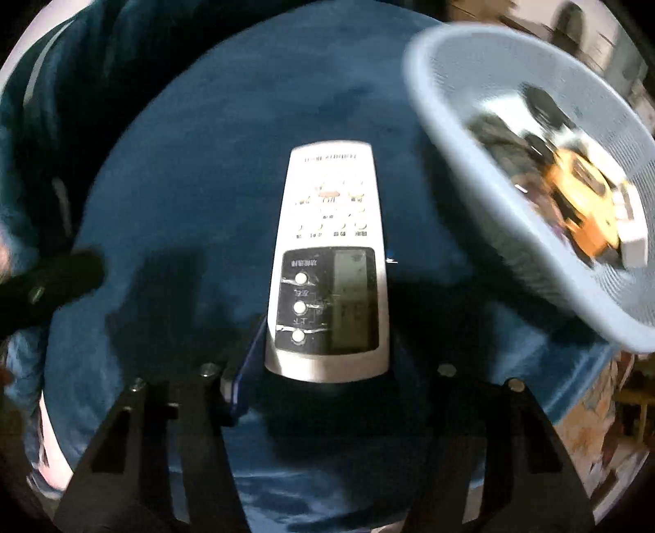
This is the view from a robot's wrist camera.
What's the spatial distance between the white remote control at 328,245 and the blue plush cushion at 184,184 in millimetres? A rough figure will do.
169mm

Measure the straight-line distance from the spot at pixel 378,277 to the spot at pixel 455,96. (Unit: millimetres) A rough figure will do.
127mm

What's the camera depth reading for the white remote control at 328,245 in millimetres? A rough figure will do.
113mm

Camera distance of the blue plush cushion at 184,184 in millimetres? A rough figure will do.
200mm

